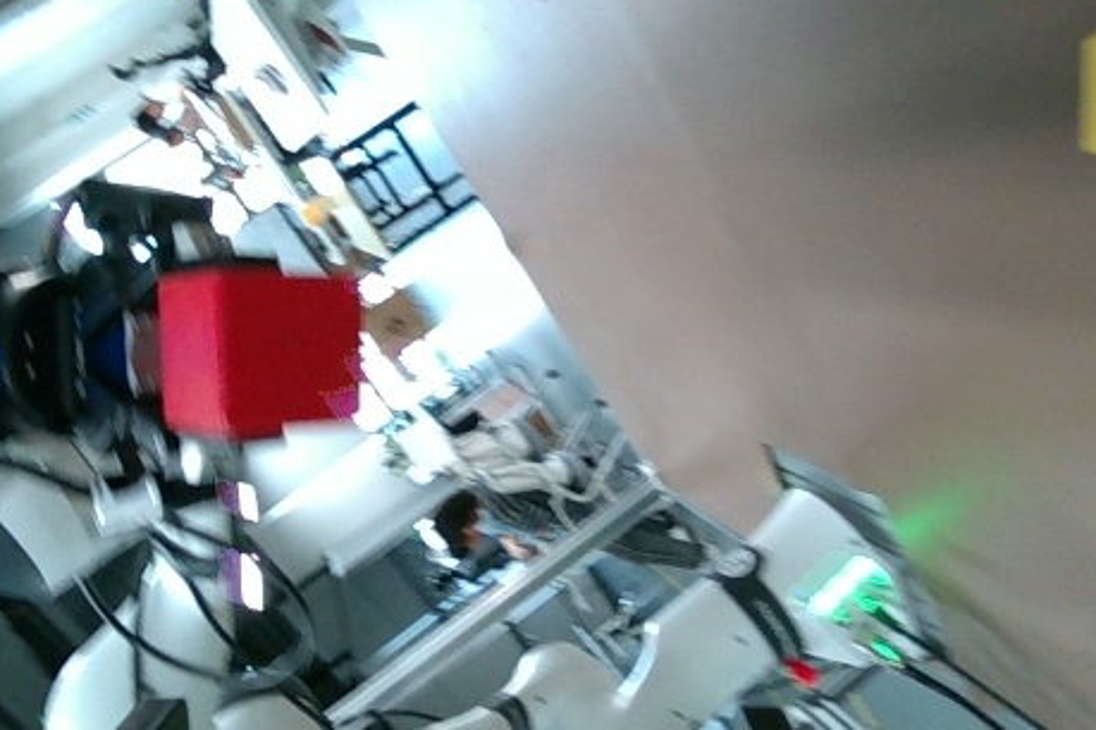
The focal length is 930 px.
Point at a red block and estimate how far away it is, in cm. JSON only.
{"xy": [259, 339], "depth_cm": 25.7}
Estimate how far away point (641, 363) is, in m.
1.23
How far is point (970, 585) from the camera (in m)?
0.79
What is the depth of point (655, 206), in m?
0.87
